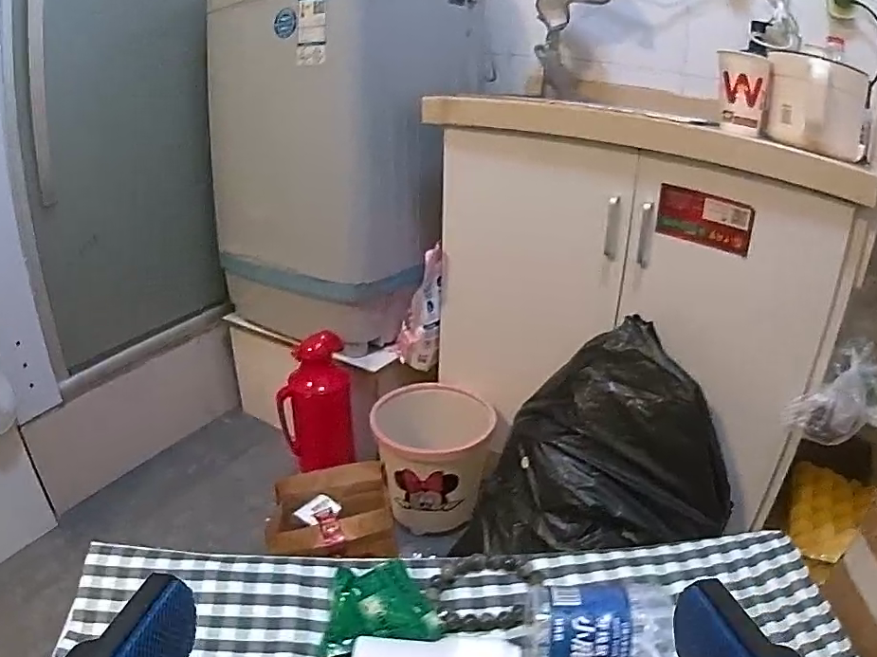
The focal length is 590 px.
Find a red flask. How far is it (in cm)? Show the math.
Position in the image: (315, 401)
Endpoints: (275, 404), (352, 398)
Size in pixels = sqrt((352 - 275)**2 + (404 - 398)**2) = 77 px
True size ~ 14.8 cm
Depth = focal length * true size / size in pixels = 590 * 14.8 / 77 = 113.4 cm
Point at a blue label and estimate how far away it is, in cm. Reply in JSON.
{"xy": [594, 633], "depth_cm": 30.9}
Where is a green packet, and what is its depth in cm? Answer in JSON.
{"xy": [376, 605], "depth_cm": 35.5}
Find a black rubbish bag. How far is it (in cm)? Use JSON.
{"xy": [609, 448], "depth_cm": 85.9}
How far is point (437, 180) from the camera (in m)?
1.089
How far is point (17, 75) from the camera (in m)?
0.730
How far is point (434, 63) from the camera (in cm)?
97.9
